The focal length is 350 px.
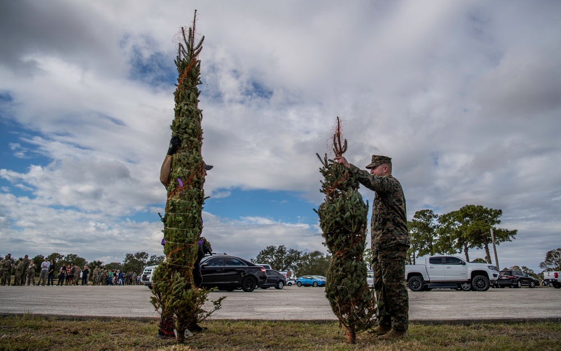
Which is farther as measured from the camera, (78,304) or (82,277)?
(82,277)

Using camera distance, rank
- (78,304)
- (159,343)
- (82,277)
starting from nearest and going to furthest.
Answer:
1. (159,343)
2. (78,304)
3. (82,277)

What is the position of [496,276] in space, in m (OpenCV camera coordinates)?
(12.46, 5.82, 20.39)

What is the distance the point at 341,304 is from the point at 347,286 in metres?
0.24

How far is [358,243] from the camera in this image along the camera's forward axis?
149 inches

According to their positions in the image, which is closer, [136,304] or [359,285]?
[359,285]

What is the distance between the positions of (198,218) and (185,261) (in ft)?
1.47

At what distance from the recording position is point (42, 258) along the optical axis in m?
65.8

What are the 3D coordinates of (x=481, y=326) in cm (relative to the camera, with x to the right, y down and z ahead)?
(285, 214, 504)

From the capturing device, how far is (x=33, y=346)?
3389mm

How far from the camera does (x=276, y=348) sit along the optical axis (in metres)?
3.62

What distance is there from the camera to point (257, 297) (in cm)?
1109

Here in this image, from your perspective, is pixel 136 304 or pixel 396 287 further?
pixel 136 304

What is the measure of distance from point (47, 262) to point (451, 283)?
23302mm

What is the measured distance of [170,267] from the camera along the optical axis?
141 inches

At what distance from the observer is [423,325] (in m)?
5.15

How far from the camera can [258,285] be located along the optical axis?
15172mm

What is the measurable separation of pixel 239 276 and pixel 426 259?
10043 millimetres

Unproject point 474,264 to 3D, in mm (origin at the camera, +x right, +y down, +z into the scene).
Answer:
(9828, 4482, 17891)

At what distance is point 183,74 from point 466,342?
14.8ft

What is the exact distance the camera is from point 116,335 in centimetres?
404

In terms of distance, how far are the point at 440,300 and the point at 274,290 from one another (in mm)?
11243

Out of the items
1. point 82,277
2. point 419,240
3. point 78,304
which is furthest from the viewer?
point 419,240
